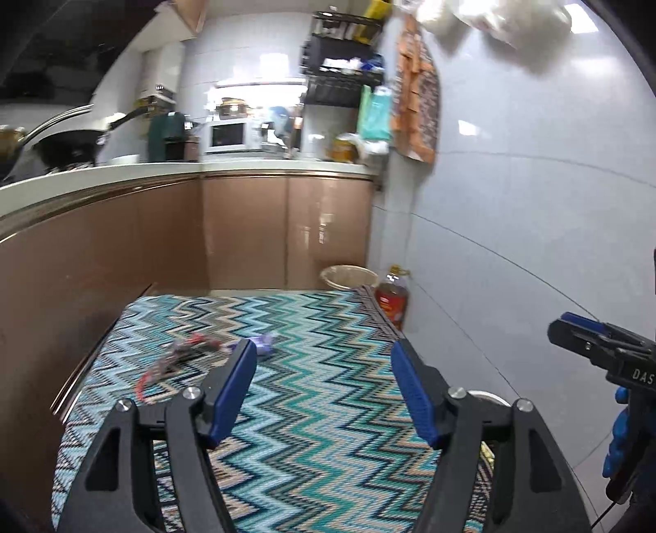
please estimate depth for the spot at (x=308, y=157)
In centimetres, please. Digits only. 167.4
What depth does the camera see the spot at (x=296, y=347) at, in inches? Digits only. 16.9
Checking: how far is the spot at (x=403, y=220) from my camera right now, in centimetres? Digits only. 118.2
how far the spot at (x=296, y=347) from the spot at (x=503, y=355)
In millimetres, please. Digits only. 598
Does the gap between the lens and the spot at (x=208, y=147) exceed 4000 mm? No.
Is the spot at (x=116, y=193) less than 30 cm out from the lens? No.
